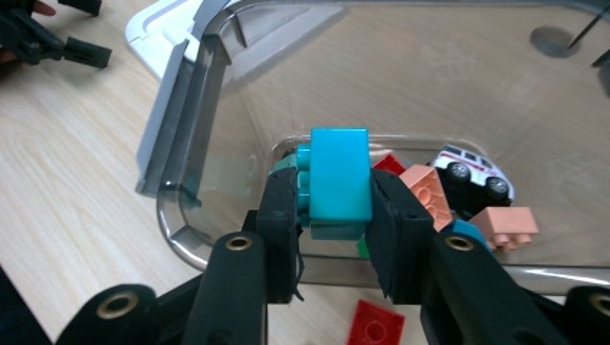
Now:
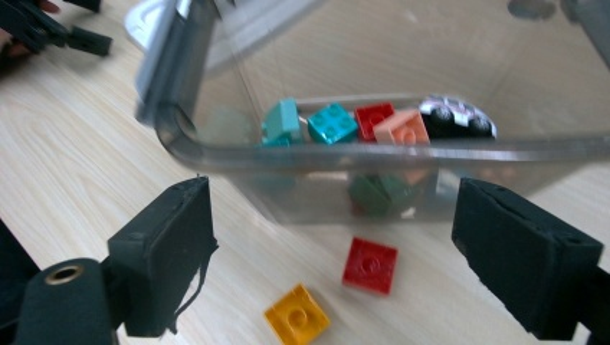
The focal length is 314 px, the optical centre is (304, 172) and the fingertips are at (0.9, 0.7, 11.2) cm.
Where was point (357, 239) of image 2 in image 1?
[363, 302]
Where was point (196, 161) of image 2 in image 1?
[196, 256]
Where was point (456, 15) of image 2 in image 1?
[475, 49]
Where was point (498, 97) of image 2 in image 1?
[521, 146]
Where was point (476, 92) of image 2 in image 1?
[497, 139]
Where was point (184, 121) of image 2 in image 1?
[189, 199]
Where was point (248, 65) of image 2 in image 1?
[252, 87]
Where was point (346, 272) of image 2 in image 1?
[350, 337]
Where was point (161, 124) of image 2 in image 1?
[163, 206]
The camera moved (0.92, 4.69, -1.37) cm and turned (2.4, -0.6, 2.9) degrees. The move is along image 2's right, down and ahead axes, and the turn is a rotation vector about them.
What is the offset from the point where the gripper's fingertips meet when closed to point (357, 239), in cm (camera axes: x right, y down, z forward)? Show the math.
Same point in image 1: (363, 302)
Lens distortion: small
With the camera's turn undone = (363, 302) rotated by (-2.4, 0.6, -2.9) degrees = (375, 315)
Disparity in y = 315 − 239 = 76 px
Pixels from centre = 315 − 172 = 143 px
Depth = (focal length × move down − pixels from centre × move ahead) ÷ disparity = (314 × 4.69 − 143 × (-1.37)) ÷ 76 = (1472.66 − (-195.91)) ÷ 76 = 1668.57 ÷ 76 = 22.0 cm
Right of the camera = (x − centre x) × depth ÷ focal length = (357 − 304) × 22.0 ÷ 314 = 3.7 cm
Down from the camera = (y − centre y) × depth ÷ focal length = (239 − 172) × 22.0 ÷ 314 = 4.7 cm
From the fingertips = (right, down, depth) − fingertips = (3.7, 4.7, 22.0) − (0.9, 0.7, 11.2) = (2.8, 4.0, 10.8) cm
Is that point where the fingertips would close? no
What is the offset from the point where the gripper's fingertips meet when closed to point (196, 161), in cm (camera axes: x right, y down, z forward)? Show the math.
Same point in image 1: (196, 256)
Lens distortion: small
With the camera's turn undone = (196, 256) rotated by (-2.4, 0.6, -2.9) degrees = (203, 275)
Disparity in y = 275 − 161 = 114 px
Pixels from centre = 275 − 172 = 103 px
Depth = (focal length × move down − pixels from centre × move ahead) ÷ disparity = (314 × 4.69 − 103 × (-1.37)) ÷ 114 = (1472.66 − (-141.11)) ÷ 114 = 1613.77 ÷ 114 = 14.2 cm
Right of the camera = (x − centre x) × depth ÷ focal length = (196 − 304) × 14.2 ÷ 314 = -4.9 cm
Down from the camera = (y − centre y) × depth ÷ focal length = (161 − 172) × 14.2 ÷ 314 = -0.5 cm
From the fingertips = (right, down, depth) − fingertips = (-4.9, -0.5, 14.2) − (0.9, 0.7, 11.2) = (-5.8, -1.2, 3.0) cm
Is that point where the fingertips would close? no
